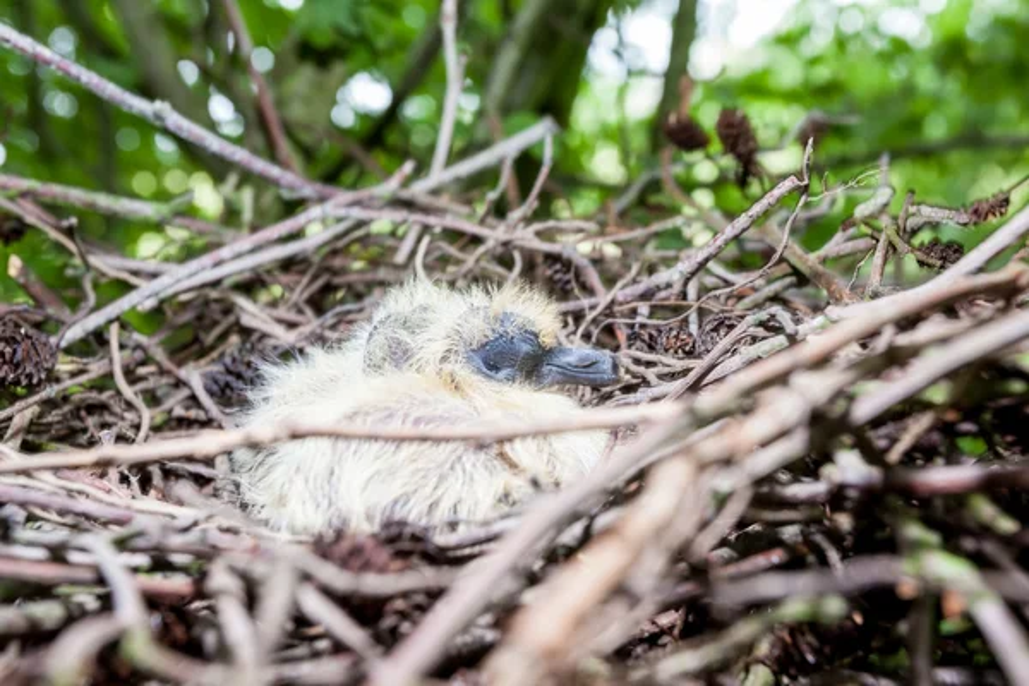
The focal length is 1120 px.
How far into the scene is the twig at (714, 244), counting from the camera, in inches?
Answer: 10in
Depth reading at the dried seed pod at (740, 141), in inches?
Answer: 12in
Need the farther of the baby bird and pixel (796, 541) from the camera.
Answer: The baby bird
Is the separation between pixel (964, 511) and the camera under 4in?
Answer: No
Is it more than 20in from the camera to pixel (590, 361)?
Answer: No
At what distance from the camera does pixel (227, 378) appear, in inches?
Answer: 12in
